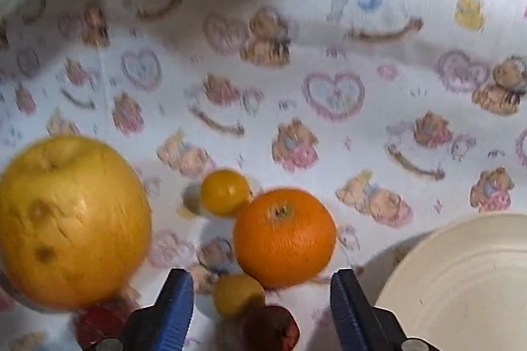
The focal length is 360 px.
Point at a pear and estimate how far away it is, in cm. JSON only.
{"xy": [71, 220], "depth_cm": 13.6}
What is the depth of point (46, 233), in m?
0.131
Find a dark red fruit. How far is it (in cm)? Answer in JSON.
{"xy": [270, 332], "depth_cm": 14.3}
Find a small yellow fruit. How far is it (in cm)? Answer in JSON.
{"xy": [239, 294], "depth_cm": 16.0}
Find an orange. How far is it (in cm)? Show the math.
Pixel: (284, 238)
Opposite edges: (236, 260), (330, 214)
Span in pixels = √((330 − 236)² + (260 − 214)²) = 105 px
Physical span ≈ 4.9 cm
Distance = focal length × physical span ÷ span in pixels = 360 × 4.9 ÷ 105 = 16.8 cm
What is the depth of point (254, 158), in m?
0.242
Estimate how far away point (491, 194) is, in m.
0.198
